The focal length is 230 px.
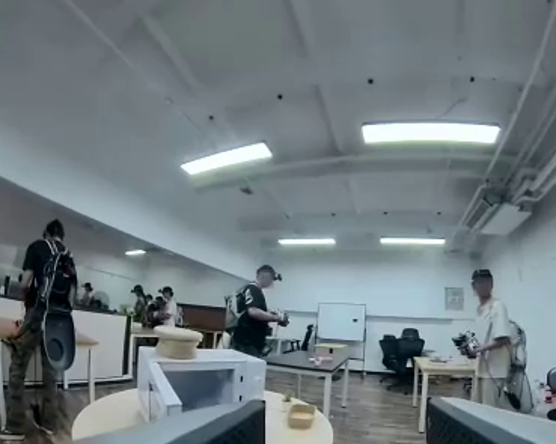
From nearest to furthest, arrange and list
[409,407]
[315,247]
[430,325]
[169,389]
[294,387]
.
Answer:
[169,389] < [409,407] < [294,387] < [430,325] < [315,247]

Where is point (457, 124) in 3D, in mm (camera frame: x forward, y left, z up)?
(1570, -1410, 945)

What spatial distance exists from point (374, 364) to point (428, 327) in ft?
5.317

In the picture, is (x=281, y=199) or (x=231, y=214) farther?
(x=231, y=214)

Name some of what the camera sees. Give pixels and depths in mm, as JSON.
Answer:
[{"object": "microwave", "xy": [201, 378], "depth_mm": 824}]

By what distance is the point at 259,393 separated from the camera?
0.769 meters

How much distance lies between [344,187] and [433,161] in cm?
157.1

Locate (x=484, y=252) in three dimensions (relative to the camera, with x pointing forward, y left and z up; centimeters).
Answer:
(390.3, -471.4, -41.8)

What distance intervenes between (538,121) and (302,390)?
206.53 inches

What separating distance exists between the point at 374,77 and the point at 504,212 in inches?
100.21

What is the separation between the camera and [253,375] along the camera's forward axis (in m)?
0.792

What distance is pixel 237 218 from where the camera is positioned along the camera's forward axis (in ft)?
19.287

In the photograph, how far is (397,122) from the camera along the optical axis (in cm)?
183.1

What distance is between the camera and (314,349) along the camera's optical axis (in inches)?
196.88

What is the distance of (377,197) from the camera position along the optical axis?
157.75 inches

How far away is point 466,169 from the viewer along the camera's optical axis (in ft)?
8.424

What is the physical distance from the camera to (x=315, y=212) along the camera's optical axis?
197.20 inches

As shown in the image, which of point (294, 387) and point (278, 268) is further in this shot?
point (278, 268)
